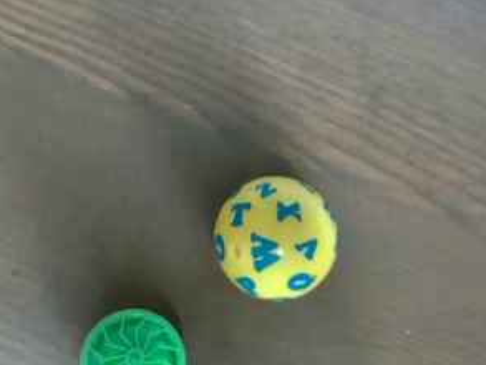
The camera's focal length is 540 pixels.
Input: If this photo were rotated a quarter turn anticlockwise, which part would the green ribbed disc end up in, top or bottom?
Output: Bottom.
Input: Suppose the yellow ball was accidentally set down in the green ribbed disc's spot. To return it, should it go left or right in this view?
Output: Right.
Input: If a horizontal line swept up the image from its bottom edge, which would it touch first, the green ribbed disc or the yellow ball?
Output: The green ribbed disc.
